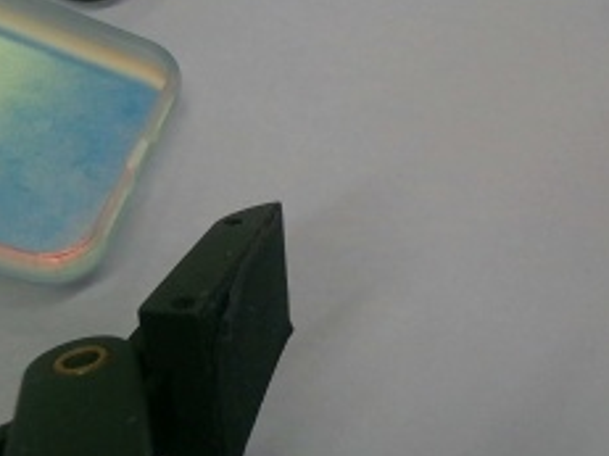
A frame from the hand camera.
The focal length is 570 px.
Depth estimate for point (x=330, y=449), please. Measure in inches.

Roughly 5.6 in.

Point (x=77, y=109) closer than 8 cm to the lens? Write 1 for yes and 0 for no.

0

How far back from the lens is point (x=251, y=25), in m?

Somewhere near 0.198 m.

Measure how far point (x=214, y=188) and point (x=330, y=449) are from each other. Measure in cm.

Looks like 7.7 cm.

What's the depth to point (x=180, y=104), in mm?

About 176 mm.

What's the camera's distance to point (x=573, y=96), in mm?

Maybe 231 mm.

